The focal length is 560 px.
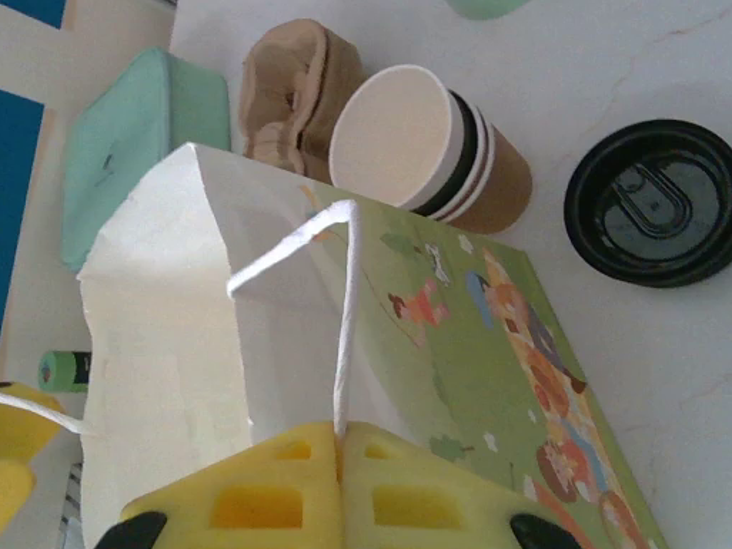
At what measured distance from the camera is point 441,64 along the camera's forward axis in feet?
1.539

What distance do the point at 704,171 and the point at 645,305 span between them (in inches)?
3.35

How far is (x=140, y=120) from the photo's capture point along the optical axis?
2.027ft

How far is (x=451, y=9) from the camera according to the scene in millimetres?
470

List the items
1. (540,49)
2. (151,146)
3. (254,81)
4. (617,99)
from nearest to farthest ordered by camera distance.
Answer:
(617,99) < (540,49) < (254,81) < (151,146)

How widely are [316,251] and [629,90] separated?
0.275 m

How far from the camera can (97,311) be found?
0.827 feet

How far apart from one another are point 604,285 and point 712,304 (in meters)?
0.059

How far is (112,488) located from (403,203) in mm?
197

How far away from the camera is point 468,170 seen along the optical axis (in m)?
0.316

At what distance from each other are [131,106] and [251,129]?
0.237 meters

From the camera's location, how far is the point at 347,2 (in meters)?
0.557

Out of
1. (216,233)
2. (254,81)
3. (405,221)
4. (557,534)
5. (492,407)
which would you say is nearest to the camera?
(557,534)

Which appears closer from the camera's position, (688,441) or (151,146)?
(688,441)

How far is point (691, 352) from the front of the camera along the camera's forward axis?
0.329m

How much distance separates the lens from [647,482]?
0.334 m

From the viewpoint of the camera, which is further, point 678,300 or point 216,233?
point 678,300

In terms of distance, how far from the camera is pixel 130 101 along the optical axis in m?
0.642

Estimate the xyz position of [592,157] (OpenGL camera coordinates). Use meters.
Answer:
(0.131, 0.068, -0.330)

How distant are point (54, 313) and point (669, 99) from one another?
0.751 m

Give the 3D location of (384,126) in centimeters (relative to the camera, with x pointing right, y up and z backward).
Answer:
(1.1, 8.7, -32.6)

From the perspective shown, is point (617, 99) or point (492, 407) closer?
point (492, 407)

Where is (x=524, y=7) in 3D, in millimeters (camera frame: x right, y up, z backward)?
(121, 204, -426)
